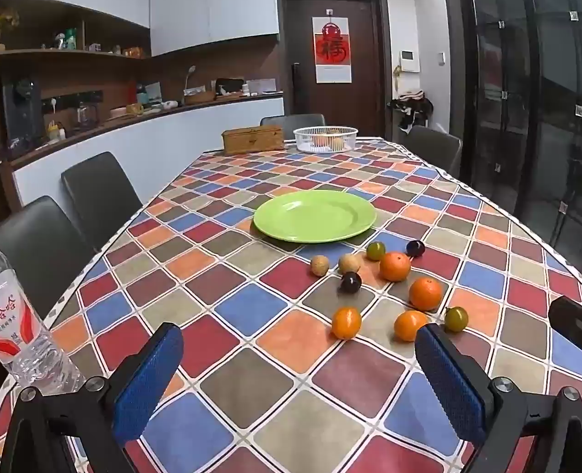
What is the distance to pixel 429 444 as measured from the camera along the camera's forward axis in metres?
0.16

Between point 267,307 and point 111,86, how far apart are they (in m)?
2.29

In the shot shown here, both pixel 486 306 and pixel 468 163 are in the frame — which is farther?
pixel 468 163

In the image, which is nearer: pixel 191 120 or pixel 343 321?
pixel 343 321

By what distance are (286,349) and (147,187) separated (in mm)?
1649

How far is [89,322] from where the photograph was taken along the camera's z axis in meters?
0.31

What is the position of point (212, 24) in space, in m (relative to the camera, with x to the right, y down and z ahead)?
(-0.603, -1.603, 1.630)

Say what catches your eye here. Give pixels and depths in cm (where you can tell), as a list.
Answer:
- water bottle (0,305)
- empty green plate (314,214): 53.4 cm
- wooden box (253,139): 111.6 cm
- white basket (325,139): 100.9 cm

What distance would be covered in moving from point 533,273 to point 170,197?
2.772 feet

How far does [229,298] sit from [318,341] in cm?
13.0

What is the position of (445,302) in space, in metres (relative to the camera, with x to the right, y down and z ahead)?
(0.188, 0.080, 0.301)

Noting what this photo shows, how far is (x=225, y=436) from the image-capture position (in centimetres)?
18.5

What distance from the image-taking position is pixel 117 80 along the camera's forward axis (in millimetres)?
1712

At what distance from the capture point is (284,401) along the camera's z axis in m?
0.21

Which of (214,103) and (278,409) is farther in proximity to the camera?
(214,103)

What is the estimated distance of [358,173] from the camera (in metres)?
0.77

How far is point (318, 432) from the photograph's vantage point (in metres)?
0.19

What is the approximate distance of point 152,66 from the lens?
1947 mm
